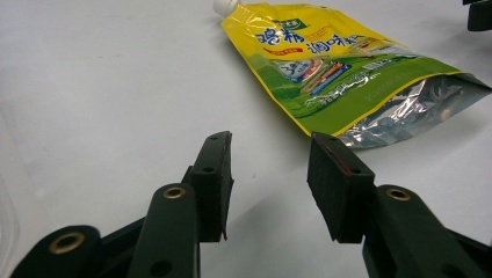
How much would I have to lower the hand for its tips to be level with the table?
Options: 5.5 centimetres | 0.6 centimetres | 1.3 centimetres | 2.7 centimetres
2.7 centimetres
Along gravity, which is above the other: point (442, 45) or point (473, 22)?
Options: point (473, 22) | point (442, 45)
point (473, 22)
